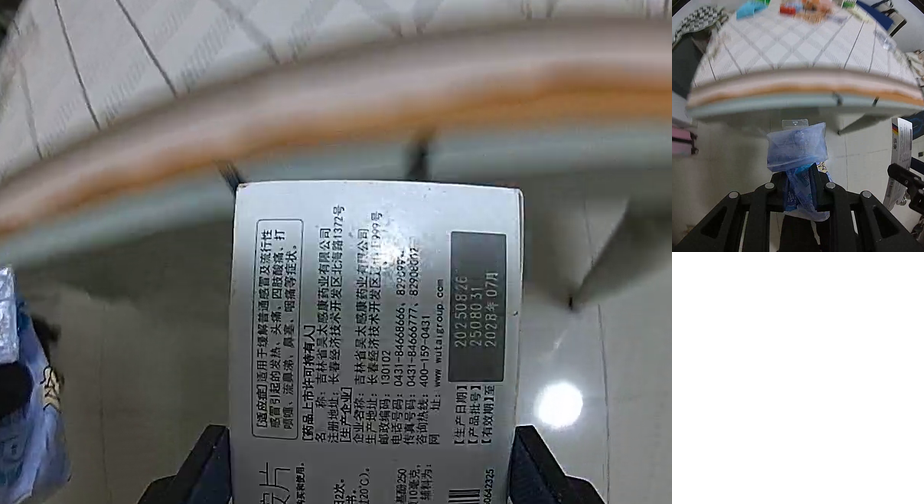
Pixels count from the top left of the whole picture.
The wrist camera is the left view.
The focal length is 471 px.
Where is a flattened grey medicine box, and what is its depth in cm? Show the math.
Location: (373, 403)
Edge pixels: (228, 430), (514, 437)
Apparent span = sqrt((514 - 228)^2 + (437 - 430)^2) = 286 px
True span ≈ 6.4 cm
Depth = focal length * true span / apparent span = 471 * 6.4 / 286 = 10.5 cm
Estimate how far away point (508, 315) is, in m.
0.10
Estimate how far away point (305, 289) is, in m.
0.10
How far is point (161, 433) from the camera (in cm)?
99.6
